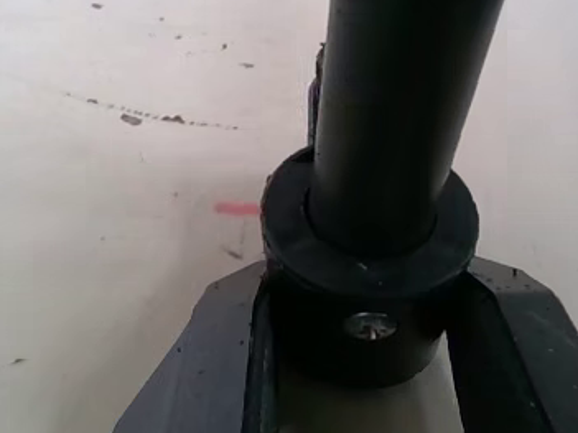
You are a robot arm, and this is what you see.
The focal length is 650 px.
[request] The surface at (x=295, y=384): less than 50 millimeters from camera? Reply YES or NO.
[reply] NO
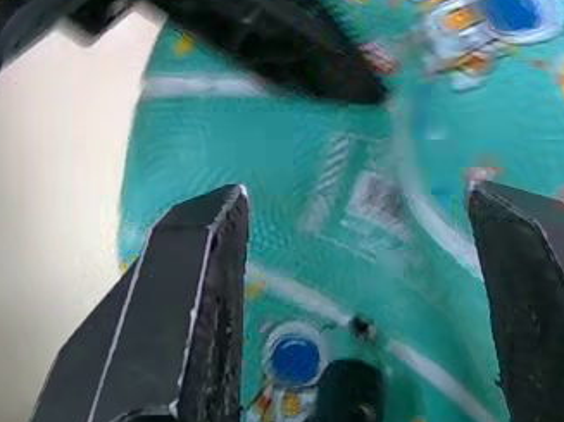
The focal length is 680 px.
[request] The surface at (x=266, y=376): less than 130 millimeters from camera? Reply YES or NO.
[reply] NO
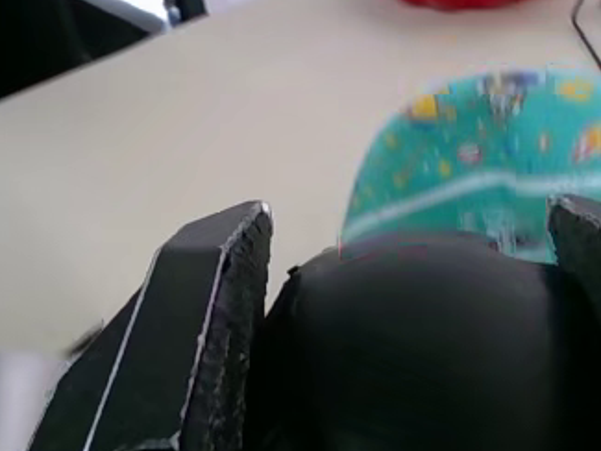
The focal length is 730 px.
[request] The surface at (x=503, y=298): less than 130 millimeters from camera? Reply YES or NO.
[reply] YES
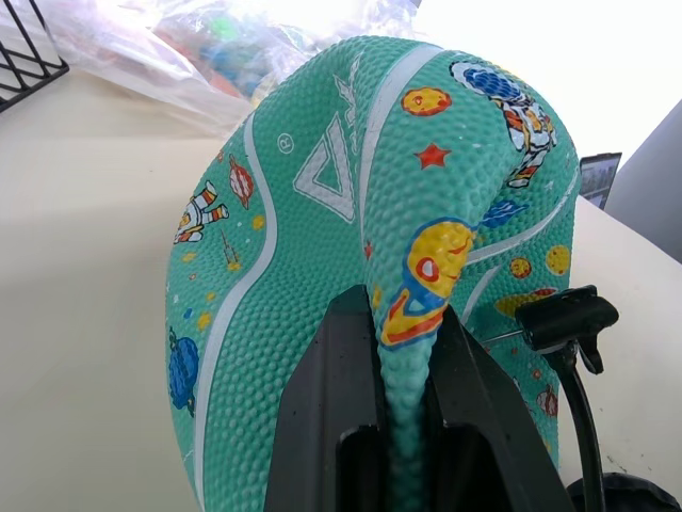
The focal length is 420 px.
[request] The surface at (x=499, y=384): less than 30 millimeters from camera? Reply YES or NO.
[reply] NO
